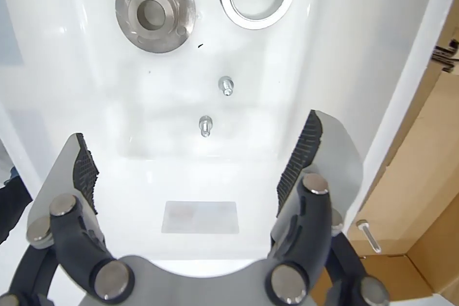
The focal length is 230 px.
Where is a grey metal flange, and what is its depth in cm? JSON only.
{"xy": [155, 10], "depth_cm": 15.0}
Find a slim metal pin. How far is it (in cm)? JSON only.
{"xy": [365, 229], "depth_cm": 28.8}
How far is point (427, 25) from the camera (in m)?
0.084
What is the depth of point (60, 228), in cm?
7.4
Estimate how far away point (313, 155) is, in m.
0.093
